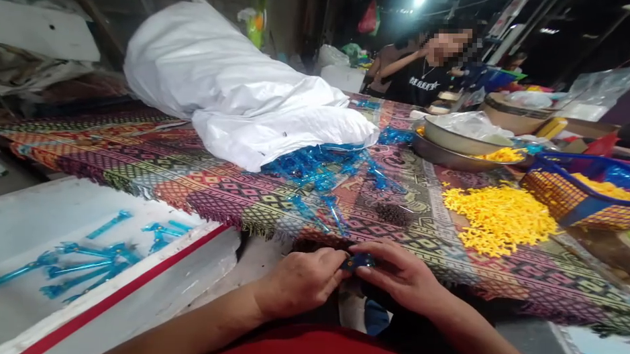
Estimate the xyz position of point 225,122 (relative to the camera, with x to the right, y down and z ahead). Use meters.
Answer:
(-0.205, -0.164, 0.493)

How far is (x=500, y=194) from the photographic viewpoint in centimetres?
55.0

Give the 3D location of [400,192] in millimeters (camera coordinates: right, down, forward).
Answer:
(211, 52, 524)

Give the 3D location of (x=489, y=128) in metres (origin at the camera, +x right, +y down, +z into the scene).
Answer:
(0.478, -0.175, 0.596)

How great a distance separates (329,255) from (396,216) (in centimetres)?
24.2

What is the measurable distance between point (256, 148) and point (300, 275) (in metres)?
0.353

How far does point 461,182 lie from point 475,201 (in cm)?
12.9

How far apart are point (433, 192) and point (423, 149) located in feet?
0.753

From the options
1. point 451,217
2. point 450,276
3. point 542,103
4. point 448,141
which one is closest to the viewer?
point 450,276

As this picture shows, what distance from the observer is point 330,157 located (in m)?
0.596

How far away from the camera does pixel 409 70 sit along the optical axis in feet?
4.539

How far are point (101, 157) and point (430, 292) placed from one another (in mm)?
686

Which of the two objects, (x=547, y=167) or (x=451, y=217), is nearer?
(x=451, y=217)

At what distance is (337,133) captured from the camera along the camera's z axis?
22.46 inches

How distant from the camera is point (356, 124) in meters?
0.593

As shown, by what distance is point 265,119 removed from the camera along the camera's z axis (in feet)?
1.653

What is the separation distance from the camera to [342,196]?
0.474 meters

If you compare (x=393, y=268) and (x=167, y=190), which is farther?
(x=167, y=190)

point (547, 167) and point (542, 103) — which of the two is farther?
point (542, 103)

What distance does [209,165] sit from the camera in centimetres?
50.6

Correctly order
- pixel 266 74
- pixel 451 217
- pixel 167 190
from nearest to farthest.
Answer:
pixel 167 190
pixel 451 217
pixel 266 74

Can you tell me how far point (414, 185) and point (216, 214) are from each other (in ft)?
1.604

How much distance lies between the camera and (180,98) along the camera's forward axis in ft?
1.499
